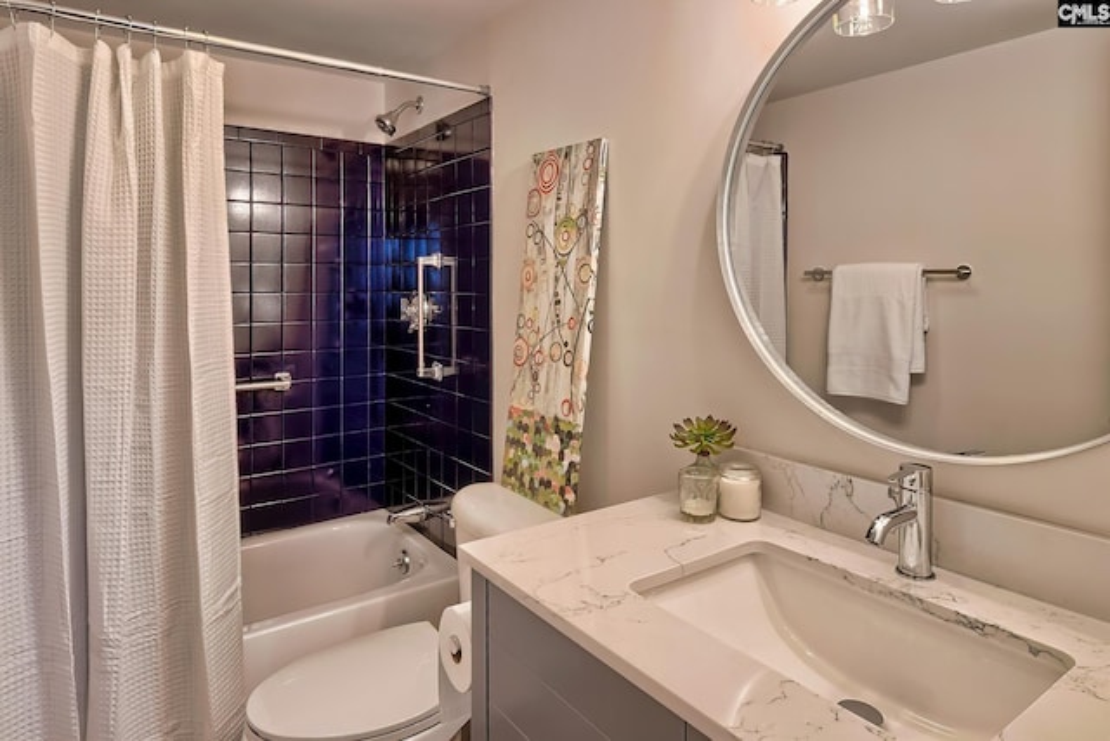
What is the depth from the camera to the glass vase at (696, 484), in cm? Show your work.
Opposite edges: (700, 455), (700, 522)
True size across the line of sight ~ 12.7 cm
Apparent size = 522 - 455 = 67 px
Focal length ~ 680 px
Depth = focal length * true size / apparent size = 680 * 12.7 / 67 = 128.9 cm
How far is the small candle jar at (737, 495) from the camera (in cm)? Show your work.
Opposite edges: (739, 461), (739, 521)
True size across the line of sight ~ 11.4 cm
Apparent size = 521 - 461 = 60 px
Depth = focal length * true size / apparent size = 680 * 11.4 / 60 = 129.2 cm
